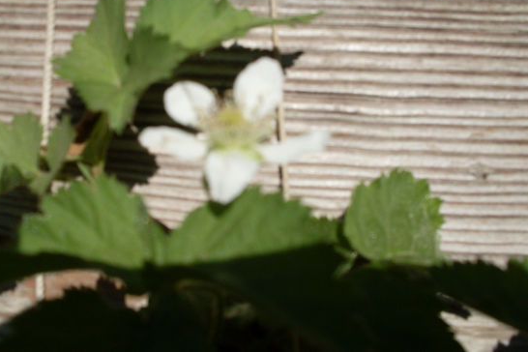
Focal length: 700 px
Please tell me whether the white string located at (46,88) or the flower petal located at (294,147) is farther from the camera.
A) the flower petal B) the white string
B)
Estimate the actual length of the flower center.
12 mm
The white flower length?
A) 30 mm B) 49 mm
A)
